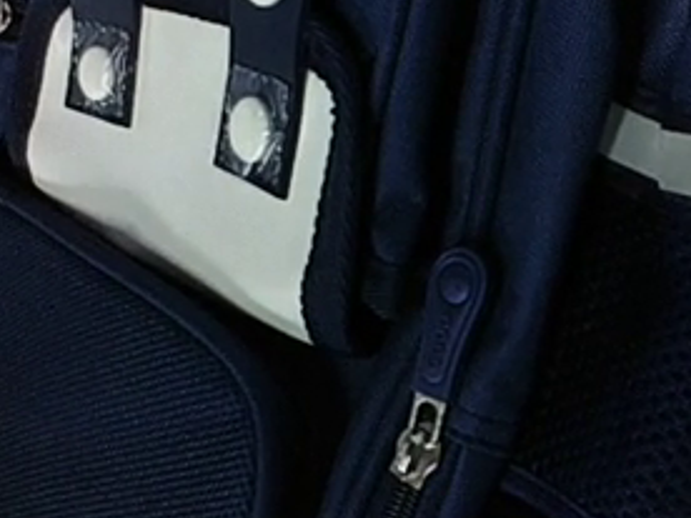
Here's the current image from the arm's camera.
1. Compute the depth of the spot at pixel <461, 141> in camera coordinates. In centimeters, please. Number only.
16.5
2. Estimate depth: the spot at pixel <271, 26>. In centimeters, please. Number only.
17.2
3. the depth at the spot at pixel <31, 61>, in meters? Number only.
0.232
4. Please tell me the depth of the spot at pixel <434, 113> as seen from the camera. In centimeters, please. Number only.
16.3
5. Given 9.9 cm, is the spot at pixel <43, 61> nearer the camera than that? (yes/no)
no
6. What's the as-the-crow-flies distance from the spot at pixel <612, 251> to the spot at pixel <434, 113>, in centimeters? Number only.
4.3
